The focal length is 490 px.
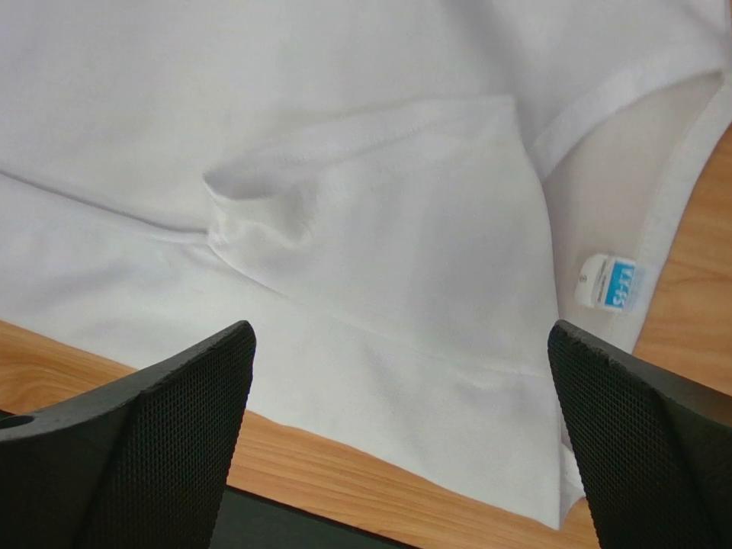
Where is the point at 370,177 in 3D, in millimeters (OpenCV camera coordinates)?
(3, -48, 244)

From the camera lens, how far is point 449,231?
23.8 centimetres

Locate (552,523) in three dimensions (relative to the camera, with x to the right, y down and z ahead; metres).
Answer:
(0.098, 0.131, 0.250)

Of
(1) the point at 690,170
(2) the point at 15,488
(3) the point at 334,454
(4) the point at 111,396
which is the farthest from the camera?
(3) the point at 334,454

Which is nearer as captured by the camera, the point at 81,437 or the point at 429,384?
the point at 81,437

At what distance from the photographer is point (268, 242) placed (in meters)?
0.266

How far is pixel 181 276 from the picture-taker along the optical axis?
0.284 metres

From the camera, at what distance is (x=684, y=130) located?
20.1cm

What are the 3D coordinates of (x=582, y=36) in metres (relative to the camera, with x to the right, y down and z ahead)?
(0.095, -0.104, 0.206)

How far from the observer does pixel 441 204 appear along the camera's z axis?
9.32 inches

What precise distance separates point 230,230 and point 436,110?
12.5 cm

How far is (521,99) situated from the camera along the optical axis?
0.716ft

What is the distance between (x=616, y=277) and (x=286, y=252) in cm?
16.5

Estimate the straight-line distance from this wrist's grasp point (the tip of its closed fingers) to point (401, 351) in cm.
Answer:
11.0

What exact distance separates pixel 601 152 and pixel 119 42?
0.251 metres

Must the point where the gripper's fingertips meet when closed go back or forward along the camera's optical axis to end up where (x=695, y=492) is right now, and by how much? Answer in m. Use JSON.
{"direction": "back", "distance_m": 0.077}

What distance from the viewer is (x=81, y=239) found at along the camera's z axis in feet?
0.977

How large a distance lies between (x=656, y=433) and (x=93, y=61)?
31.0cm

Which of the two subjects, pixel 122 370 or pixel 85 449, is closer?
pixel 85 449

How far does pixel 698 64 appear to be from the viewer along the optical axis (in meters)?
0.196

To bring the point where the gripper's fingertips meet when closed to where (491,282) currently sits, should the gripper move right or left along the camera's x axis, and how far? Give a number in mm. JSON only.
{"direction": "right", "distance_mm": 50}

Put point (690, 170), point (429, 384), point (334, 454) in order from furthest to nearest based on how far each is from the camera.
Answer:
point (334, 454) → point (429, 384) → point (690, 170)

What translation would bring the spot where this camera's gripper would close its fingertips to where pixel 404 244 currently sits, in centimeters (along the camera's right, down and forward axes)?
(0.8, -3.2, 9.6)

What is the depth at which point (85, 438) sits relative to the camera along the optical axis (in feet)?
0.253

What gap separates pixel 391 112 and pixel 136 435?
188mm

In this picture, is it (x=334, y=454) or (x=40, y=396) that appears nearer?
(x=334, y=454)

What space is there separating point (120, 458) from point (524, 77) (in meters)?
0.210
